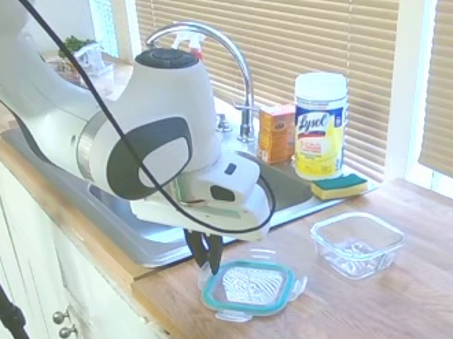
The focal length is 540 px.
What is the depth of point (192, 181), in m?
0.67
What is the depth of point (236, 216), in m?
0.72
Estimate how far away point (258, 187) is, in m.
0.71
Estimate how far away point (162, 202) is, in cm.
74.4
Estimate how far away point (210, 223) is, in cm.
73.9
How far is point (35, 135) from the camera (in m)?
0.60
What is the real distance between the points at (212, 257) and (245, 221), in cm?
11.3
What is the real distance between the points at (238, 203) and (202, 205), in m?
0.07
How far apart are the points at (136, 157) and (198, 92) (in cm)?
10.8
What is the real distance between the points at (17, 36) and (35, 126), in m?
0.18
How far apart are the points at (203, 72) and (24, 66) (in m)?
0.18
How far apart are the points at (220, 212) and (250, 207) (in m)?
0.05
